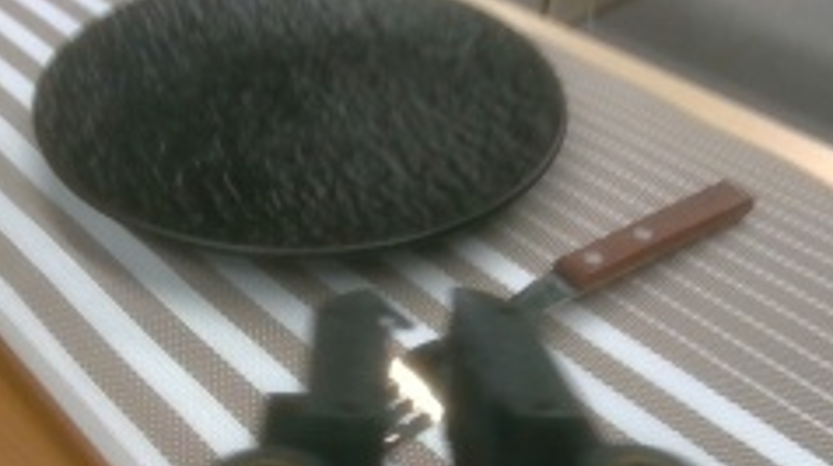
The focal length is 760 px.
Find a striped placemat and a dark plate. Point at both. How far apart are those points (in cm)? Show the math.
Striped placemat: at (761, 362), depth: about 24.3 cm
Dark plate: at (292, 110), depth: about 31.4 cm
Difference across the image: about 18.4 cm
Depth difference = 31.4 - 24.3 = 7.1 cm
Straight-line distance = sqrt(difference across the image^2 + depth difference^2) = sqrt(18.4^2 + 7.1^2) = 19.7 cm
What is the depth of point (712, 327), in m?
0.253
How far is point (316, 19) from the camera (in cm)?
35.6
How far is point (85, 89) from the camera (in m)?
0.303
